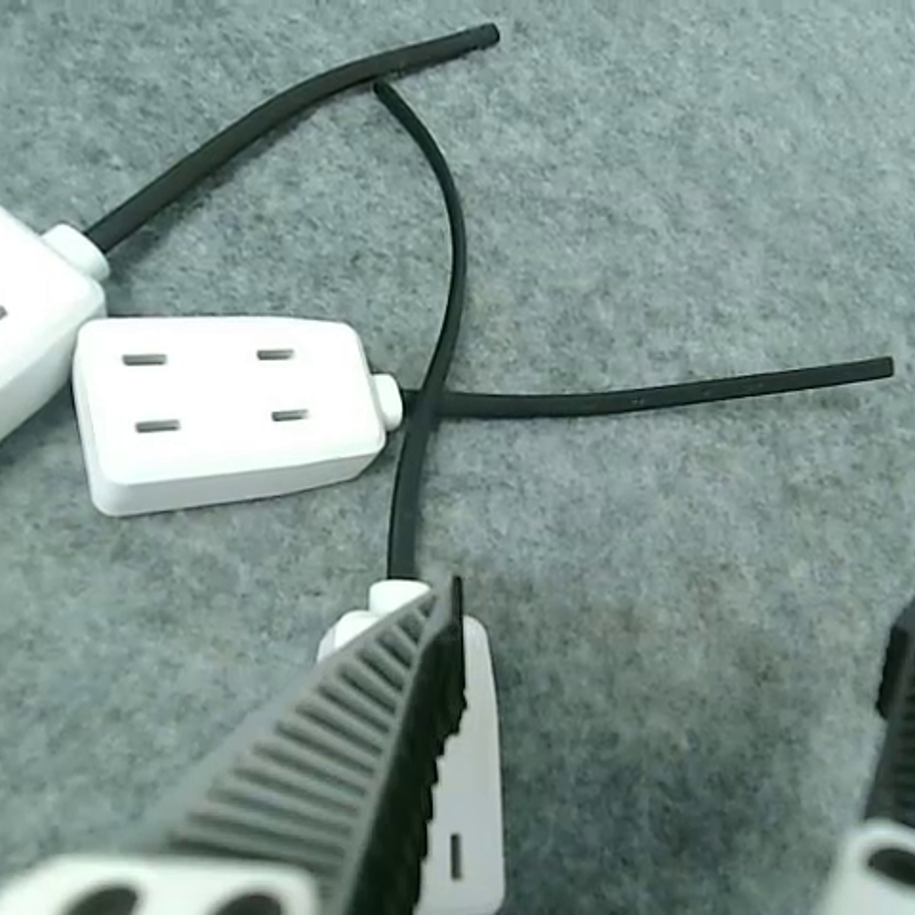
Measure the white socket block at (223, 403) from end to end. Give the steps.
True size: about 5.7 cm
Endpoints: (78, 422), (394, 381)
Size in the image = sqrt((394 - 78)^2 + (422 - 381)^2) = 319 px
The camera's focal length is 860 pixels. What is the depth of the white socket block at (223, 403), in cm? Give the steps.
Depth = focal length * true size / size in the image = 860 * 5.7 / 319 = 15.4 cm
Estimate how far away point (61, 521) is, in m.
0.149
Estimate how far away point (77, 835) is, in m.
0.135
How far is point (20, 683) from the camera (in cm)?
13.8
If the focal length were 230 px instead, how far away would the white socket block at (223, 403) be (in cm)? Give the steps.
Depth = focal length * true size / size in the image = 230 * 5.7 / 319 = 4.1 cm
